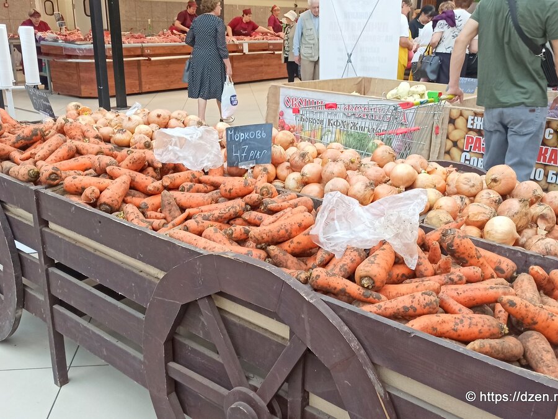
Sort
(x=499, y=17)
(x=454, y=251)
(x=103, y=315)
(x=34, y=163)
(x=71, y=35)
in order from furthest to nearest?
(x=71, y=35) > (x=499, y=17) > (x=34, y=163) > (x=103, y=315) > (x=454, y=251)

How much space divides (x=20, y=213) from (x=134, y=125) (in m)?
0.95

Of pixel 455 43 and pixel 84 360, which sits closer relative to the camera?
pixel 84 360

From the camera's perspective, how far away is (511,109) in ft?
11.5

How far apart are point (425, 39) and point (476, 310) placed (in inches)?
248

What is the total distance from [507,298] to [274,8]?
47.1 ft

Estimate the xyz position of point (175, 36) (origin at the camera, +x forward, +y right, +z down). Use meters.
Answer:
(11.57, -2.43, -4.05)

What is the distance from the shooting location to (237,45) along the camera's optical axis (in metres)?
12.4

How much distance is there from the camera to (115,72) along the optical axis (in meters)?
8.54

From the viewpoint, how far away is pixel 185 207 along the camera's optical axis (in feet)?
6.90

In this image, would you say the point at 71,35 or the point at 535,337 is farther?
the point at 71,35

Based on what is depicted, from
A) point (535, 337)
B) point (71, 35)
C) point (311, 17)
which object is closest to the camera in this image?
point (535, 337)

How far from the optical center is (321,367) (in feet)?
4.16

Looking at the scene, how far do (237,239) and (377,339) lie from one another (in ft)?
2.51

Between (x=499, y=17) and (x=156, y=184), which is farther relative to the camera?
(x=499, y=17)

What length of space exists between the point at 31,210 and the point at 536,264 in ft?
6.42

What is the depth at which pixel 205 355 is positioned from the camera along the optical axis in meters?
1.56

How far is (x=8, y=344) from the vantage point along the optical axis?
2630 mm

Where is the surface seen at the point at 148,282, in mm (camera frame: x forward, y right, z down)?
(1680, -443, 249)

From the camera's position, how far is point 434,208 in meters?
1.98

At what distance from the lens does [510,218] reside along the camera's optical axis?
71.2 inches

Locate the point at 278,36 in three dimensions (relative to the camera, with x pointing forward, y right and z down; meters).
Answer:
(13.95, -0.03, -4.89)

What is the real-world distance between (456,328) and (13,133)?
2.69 metres
